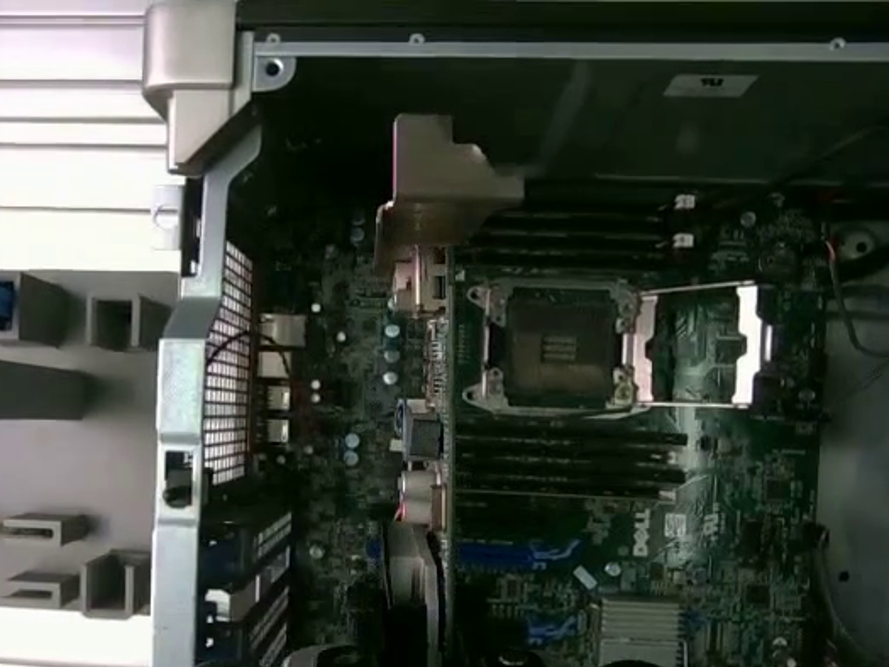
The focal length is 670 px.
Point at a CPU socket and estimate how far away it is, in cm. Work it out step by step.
Location: (559, 339)
Endpoints: (482, 346), (641, 350)
Size in pixels = √((641 - 482)² + (350 - 346)²) = 159 px
True size ≈ 8.5 cm
Depth = focal length · true size / size in pixels = 670 · 8.5 / 159 = 35.8 cm
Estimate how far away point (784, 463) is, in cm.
35.9
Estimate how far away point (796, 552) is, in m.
0.36
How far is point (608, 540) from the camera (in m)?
0.37
